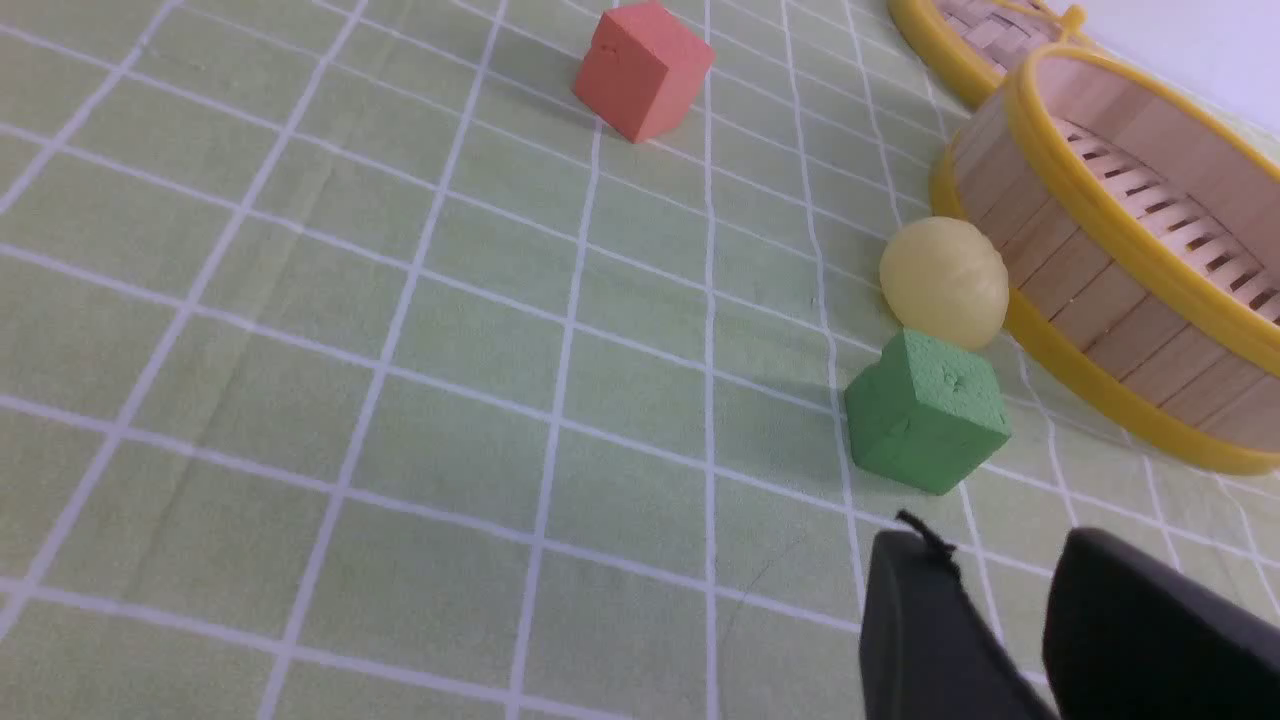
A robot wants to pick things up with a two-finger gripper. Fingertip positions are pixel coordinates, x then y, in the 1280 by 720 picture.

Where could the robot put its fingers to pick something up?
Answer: [[828, 413], [988, 465]]

